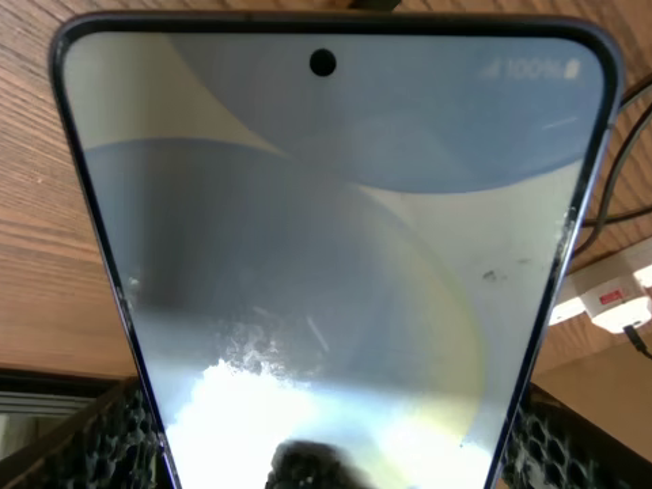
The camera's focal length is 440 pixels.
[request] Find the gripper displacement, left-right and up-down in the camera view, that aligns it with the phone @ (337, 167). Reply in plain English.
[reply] The planar move that aligns the end effector with the phone is 0.1 centimetres right and 5.4 centimetres up.
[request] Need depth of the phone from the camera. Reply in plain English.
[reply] The phone appears at a camera distance of 6.3 centimetres.
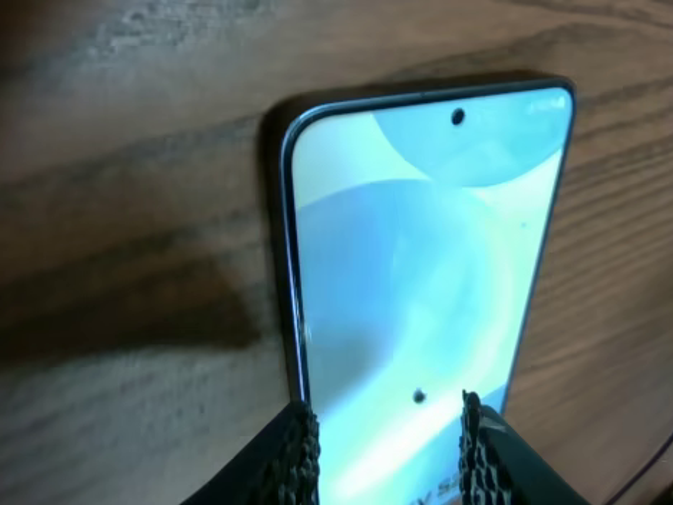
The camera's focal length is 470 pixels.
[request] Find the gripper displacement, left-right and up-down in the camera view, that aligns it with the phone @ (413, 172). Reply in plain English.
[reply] The planar move that aligns the end effector with the phone is 0.5 centimetres right and 4.6 centimetres up.
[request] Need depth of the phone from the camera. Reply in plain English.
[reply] The phone appears at a camera distance of 9.4 centimetres.
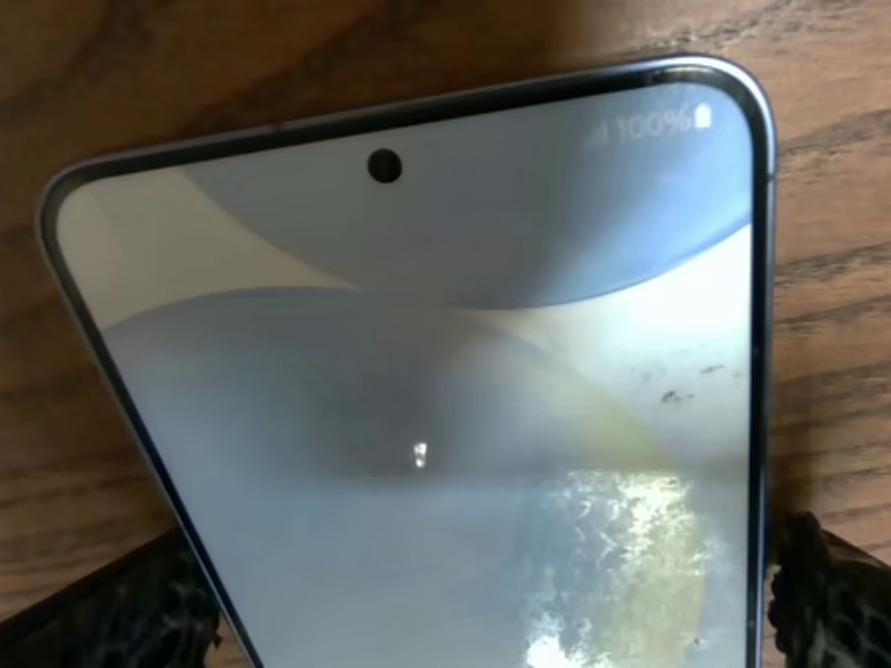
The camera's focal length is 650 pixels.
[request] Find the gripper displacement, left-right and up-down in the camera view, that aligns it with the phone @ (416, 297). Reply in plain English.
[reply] The planar move that aligns the end effector with the phone is 0.9 centimetres left and 4.2 centimetres up.
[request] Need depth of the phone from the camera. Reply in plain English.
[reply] The phone appears at a camera distance of 7.5 centimetres.
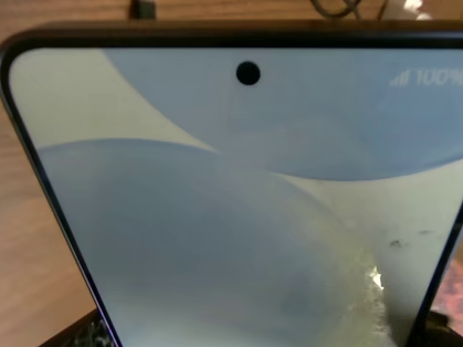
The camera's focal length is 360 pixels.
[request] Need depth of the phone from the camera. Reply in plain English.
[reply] The phone appears at a camera distance of 5.9 centimetres.
